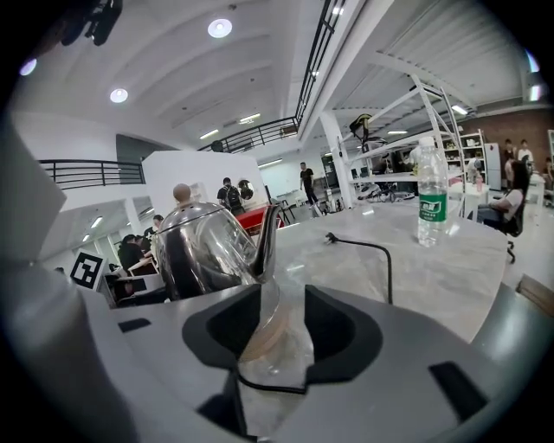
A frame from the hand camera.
Is the surface at (x=366, y=126) or is the surface at (x=331, y=252) the farther one from the camera? Answer in a sentence.
The surface at (x=366, y=126) is the farther one.

Measure the straight-line distance from the surface at (x=288, y=331) to the surface at (x=249, y=187). Use metres. Tell me briefly.
Just about 3.595 m.

Please tell me the depth of the surface at (x=249, y=187) as seen from the camera. Use metres. Tell me briefly.
3.469 m from the camera.

The surface at (x=292, y=260) is it farther from camera than the surface at (x=172, y=202)?
no

